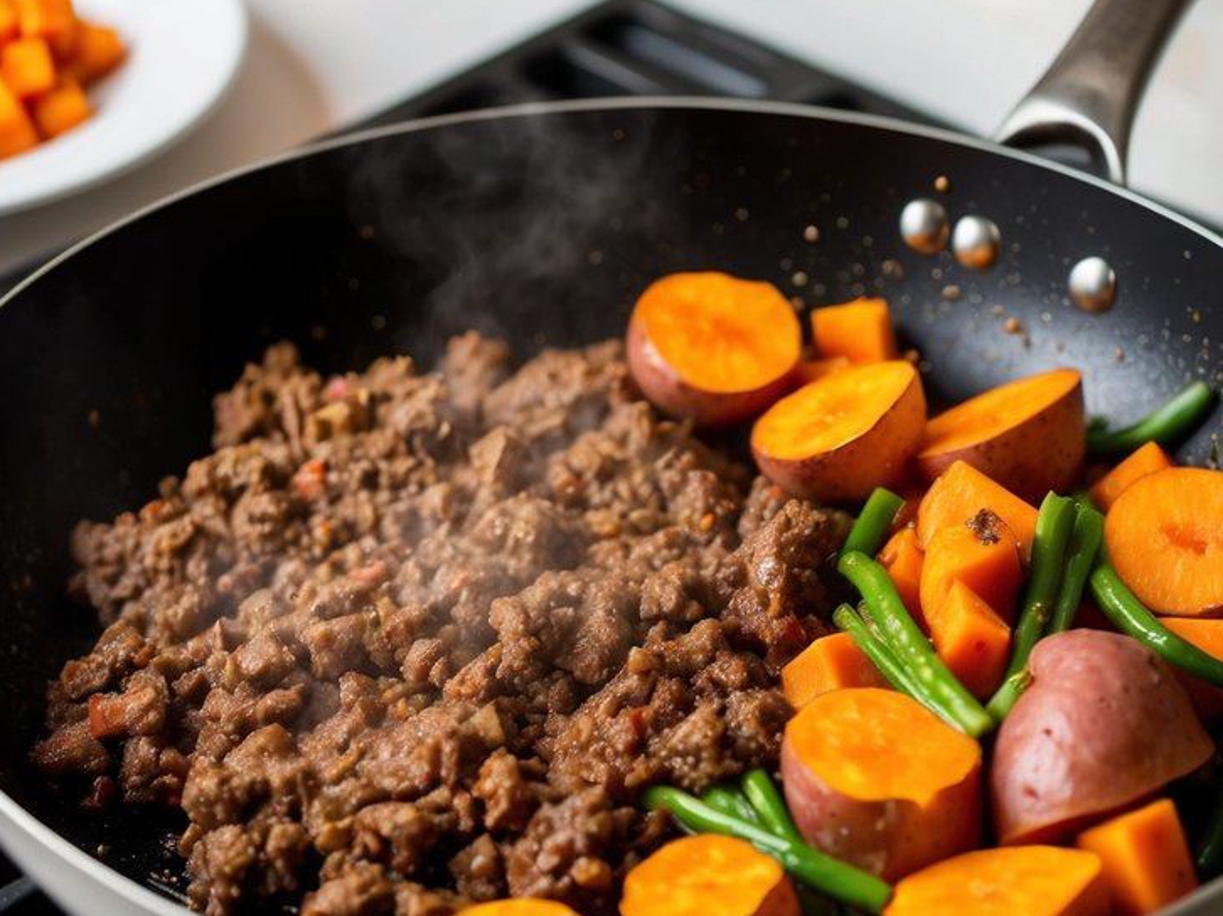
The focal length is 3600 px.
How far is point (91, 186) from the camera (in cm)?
101.6
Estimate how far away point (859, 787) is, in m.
0.759
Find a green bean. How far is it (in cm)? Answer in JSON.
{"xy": [777, 846], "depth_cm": 76.4}
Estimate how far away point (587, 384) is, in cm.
93.1
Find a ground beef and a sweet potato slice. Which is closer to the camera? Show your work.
Ground beef: pixel (435, 642), depth ≈ 83.4 cm
Sweet potato slice: pixel (994, 908), depth ≈ 73.5 cm
Depths: 73.5 < 83.4
Closer: sweet potato slice
